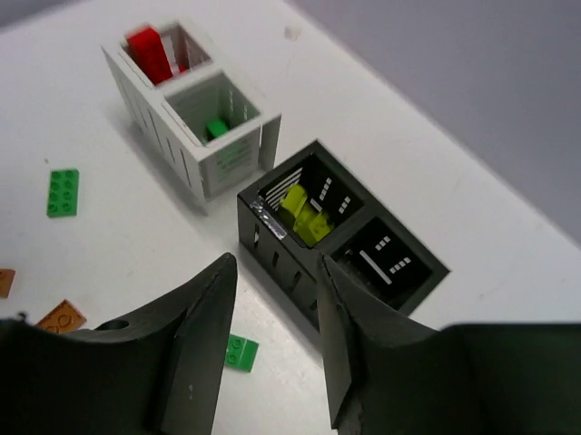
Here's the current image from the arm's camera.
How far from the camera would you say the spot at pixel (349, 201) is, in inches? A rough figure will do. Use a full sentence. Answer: Seen from the camera, the spot at pixel (349, 201) lies at a depth of 14 inches.
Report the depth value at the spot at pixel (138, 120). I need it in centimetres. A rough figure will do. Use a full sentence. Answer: The range from the camera to the spot at pixel (138, 120) is 47 centimetres.
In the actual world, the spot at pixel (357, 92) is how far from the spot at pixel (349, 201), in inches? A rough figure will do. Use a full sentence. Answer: The distance from the spot at pixel (357, 92) to the spot at pixel (349, 201) is 11 inches.
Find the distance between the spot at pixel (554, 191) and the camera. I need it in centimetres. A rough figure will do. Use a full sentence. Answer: The spot at pixel (554, 191) is at a depth of 50 centimetres.
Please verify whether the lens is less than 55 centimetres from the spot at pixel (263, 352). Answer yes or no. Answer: yes
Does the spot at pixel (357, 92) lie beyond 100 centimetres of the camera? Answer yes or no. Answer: no
